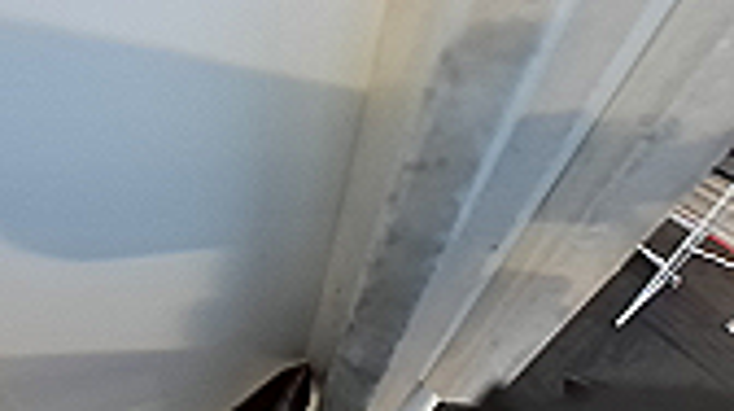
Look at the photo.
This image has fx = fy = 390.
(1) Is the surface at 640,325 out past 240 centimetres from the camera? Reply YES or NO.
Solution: NO.
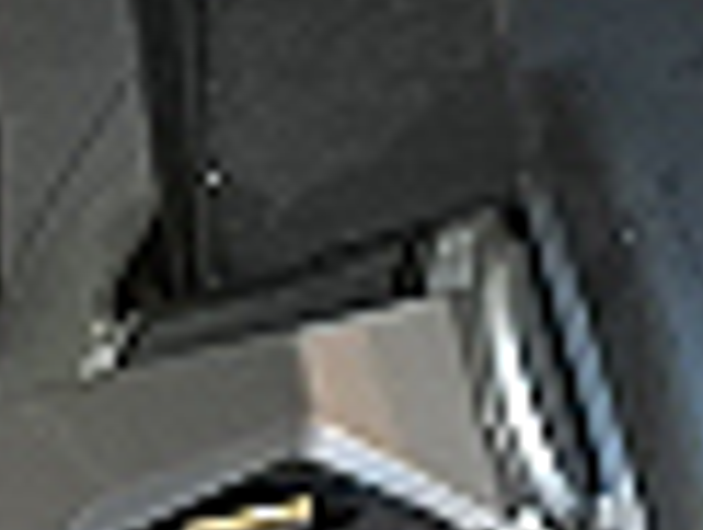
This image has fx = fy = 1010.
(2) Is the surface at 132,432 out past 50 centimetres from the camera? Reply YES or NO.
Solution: NO.
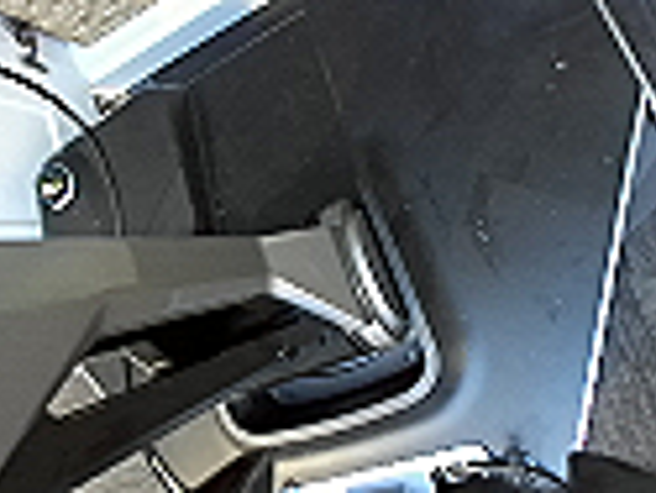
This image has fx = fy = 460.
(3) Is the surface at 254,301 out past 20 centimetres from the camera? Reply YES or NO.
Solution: YES.
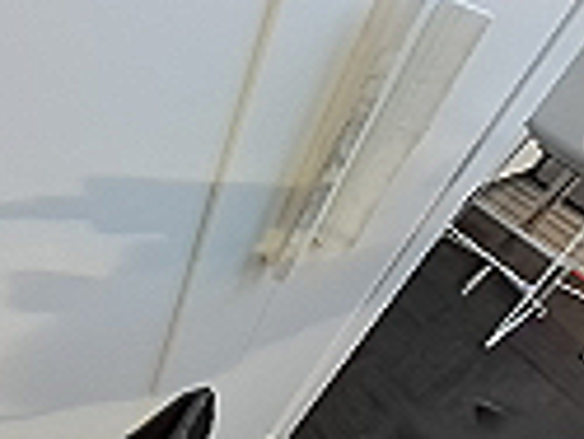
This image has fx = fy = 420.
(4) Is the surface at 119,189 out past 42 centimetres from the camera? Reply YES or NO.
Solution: NO.
